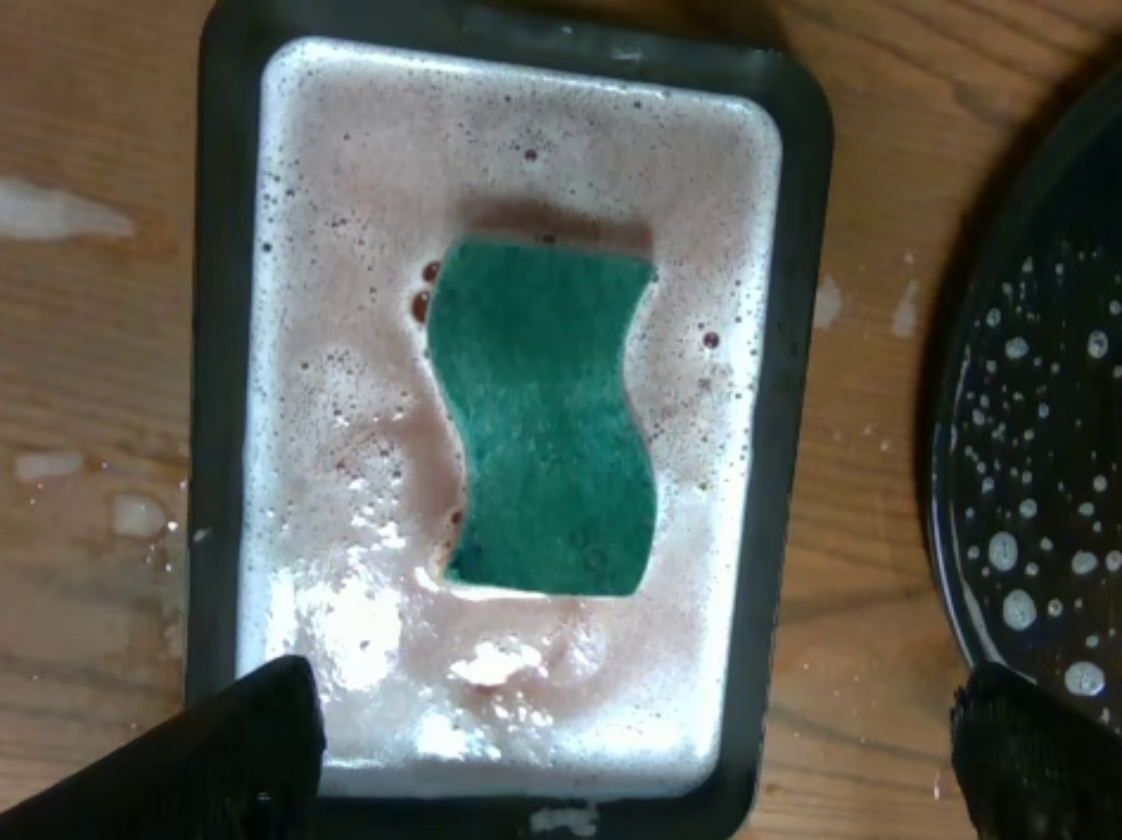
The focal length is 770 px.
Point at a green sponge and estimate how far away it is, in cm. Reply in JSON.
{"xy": [530, 309], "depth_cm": 24.6}
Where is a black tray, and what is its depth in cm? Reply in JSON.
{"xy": [257, 34], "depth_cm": 23.1}
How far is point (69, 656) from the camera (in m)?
0.263
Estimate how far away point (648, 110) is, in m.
0.262
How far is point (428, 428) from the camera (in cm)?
26.4
